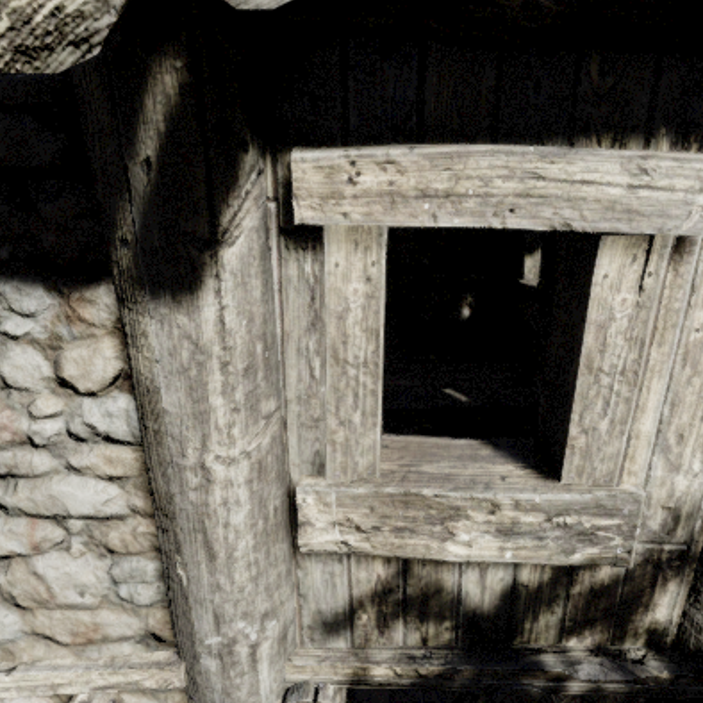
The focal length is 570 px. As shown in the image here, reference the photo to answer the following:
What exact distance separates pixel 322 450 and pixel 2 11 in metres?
1.61

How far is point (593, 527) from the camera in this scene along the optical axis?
7.19 feet

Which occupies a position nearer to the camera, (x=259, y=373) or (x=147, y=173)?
(x=147, y=173)

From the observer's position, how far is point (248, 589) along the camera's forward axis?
222 cm

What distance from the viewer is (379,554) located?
2301mm

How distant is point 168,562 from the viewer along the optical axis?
2221 millimetres

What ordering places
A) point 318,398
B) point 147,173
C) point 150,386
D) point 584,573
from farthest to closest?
point 584,573, point 318,398, point 150,386, point 147,173

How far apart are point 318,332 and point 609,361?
3.48 feet

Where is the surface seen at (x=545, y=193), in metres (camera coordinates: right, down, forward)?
(0.61, -0.48, 1.86)

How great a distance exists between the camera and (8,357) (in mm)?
2124

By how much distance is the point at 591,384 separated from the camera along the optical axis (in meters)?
2.09

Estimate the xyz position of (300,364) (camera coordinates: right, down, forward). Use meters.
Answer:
(-0.19, 0.06, 2.19)

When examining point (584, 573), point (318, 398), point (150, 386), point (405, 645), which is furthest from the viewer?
point (405, 645)

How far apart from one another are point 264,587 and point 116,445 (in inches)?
32.6

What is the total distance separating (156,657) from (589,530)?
1.96 m

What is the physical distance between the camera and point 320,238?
2.07 m

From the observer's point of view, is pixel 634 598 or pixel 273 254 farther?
pixel 634 598

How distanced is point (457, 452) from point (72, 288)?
165 cm

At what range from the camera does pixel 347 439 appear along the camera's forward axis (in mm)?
2234

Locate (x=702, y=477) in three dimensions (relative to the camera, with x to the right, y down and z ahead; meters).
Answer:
(1.40, 0.51, 2.20)

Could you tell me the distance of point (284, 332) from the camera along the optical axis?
2.16 meters

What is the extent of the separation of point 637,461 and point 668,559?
0.53 metres

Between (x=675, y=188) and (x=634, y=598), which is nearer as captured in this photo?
(x=675, y=188)
